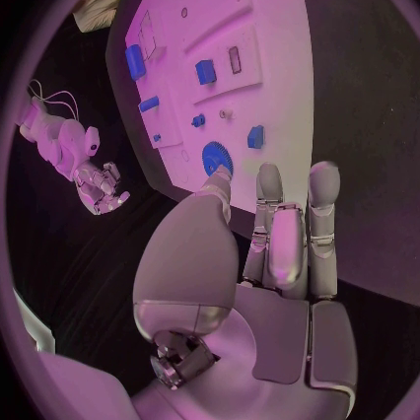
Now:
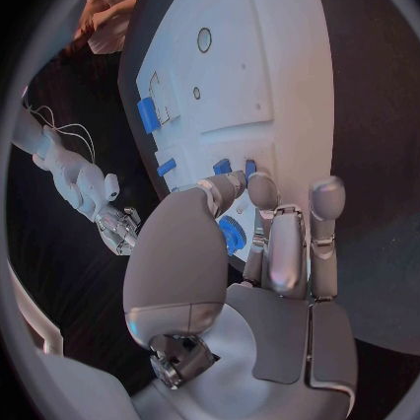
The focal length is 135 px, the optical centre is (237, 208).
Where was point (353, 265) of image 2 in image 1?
[356, 158]
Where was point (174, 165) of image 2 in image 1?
[157, 102]
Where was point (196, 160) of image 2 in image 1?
[179, 84]
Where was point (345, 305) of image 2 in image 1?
[352, 232]
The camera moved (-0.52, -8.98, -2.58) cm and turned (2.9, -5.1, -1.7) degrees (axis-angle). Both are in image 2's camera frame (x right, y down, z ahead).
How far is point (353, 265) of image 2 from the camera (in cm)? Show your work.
In image 1: (356, 158)
Lens distortion: too large to triangulate
Depth by eye ~ 12.3 cm
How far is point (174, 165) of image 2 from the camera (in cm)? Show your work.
In image 1: (157, 102)
Lens distortion: too large to triangulate
Depth by eye ~ 24.4 cm
